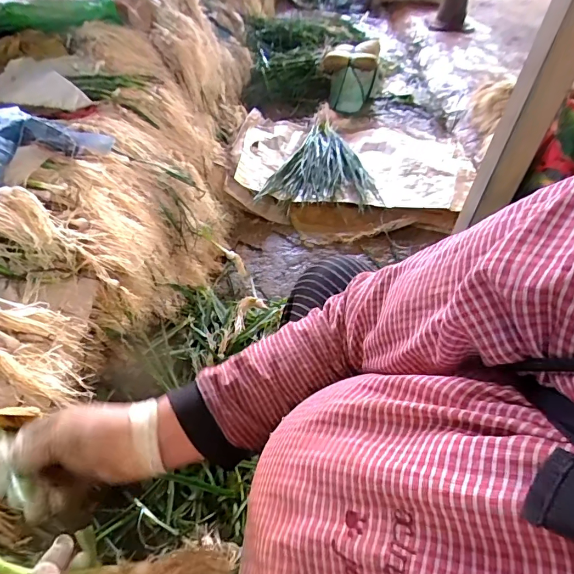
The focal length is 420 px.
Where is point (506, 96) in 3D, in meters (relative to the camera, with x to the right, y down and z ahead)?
(0.810, -0.704, 1.556)

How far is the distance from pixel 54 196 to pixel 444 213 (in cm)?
108.4

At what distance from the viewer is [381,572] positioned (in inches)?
8.21

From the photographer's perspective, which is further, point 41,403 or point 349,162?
point 349,162

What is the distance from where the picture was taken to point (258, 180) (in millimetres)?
1352

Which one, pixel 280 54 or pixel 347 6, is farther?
pixel 347 6

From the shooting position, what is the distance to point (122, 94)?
94.9 cm

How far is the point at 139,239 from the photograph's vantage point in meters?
0.751

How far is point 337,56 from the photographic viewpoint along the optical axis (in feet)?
5.459

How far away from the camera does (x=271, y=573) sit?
247mm

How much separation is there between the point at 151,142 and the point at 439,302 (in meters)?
0.825

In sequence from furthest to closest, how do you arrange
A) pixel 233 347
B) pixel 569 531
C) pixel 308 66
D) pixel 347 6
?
pixel 347 6 → pixel 308 66 → pixel 233 347 → pixel 569 531

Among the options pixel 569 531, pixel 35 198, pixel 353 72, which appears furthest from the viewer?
pixel 353 72

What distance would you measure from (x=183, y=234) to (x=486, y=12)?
2228mm

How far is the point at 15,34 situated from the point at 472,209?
1.176 metres

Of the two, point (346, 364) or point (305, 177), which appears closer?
point (346, 364)

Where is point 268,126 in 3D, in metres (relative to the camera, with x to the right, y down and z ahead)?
(-0.069, -0.587, 1.540)

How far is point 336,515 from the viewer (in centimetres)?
23.8

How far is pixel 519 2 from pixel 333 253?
2031mm

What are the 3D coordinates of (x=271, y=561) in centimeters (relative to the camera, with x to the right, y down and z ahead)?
(-0.9, 16.3, 25.1)

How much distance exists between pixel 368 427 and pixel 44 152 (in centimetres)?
70.5

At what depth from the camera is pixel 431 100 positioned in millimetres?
1896

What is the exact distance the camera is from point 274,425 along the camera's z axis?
37.9 centimetres
